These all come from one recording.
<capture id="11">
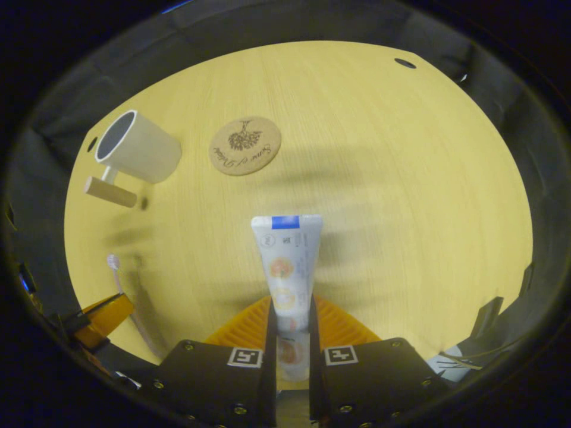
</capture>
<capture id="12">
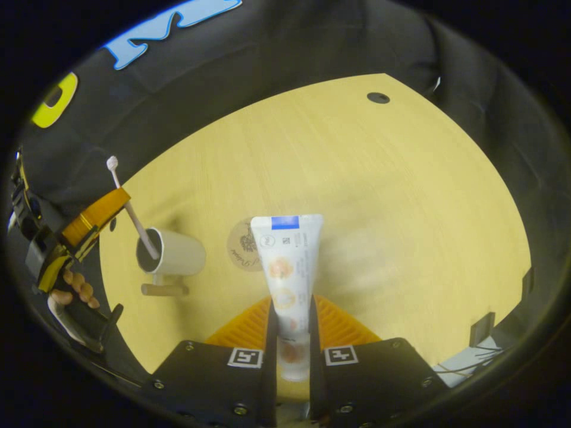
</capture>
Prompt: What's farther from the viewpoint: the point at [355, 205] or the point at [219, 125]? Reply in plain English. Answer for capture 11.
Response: Farther: the point at [219, 125]

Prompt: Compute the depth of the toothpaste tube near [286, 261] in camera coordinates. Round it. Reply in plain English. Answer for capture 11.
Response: Maybe 10 cm.

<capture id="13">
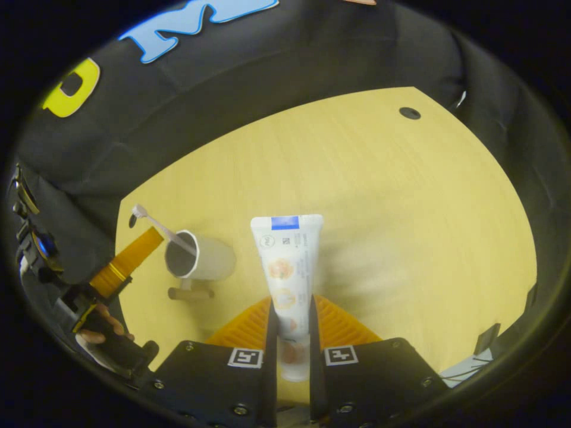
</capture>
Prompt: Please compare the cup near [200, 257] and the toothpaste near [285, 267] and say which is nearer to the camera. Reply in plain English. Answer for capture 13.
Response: Going with the toothpaste.

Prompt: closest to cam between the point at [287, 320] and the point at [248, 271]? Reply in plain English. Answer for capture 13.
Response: That would be the point at [287, 320].

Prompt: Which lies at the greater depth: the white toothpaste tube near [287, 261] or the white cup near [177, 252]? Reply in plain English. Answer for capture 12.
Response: It's the white cup.

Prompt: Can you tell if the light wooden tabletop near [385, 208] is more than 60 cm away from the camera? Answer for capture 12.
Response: No.

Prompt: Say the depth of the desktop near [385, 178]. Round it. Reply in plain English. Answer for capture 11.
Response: Maybe 20 cm.

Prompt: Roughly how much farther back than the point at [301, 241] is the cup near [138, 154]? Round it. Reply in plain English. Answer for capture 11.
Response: About 7 cm further away.

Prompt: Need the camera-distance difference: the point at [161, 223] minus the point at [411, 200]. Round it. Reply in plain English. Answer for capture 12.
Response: The point at [161, 223] is farther by 12 cm.

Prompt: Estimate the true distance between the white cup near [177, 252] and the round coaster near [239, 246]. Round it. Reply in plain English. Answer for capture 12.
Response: Just about 10 cm.

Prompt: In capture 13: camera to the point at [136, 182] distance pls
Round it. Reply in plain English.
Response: Looks like 59 cm.

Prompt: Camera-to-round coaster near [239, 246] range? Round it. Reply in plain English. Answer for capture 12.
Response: The round coaster near [239, 246] sits about 30 cm away.

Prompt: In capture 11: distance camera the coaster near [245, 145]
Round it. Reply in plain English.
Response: It's about 23 cm away.

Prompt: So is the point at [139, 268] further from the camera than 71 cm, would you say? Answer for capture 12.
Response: No.

